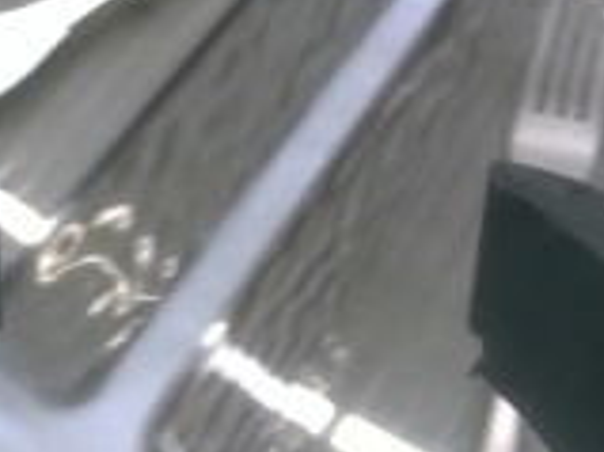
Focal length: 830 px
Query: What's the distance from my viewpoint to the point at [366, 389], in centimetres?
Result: The camera is 22.4 centimetres from the point at [366, 389].
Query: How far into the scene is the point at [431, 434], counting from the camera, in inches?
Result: Its depth is about 8.6 inches.
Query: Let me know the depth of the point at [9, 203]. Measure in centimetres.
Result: Roughly 25.1 centimetres from the viewpoint.
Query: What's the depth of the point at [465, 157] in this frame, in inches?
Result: 10.1 inches, roughly.
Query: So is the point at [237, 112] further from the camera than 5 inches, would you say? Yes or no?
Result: yes
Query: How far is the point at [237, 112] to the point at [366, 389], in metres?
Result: That's roughly 0.079 metres.
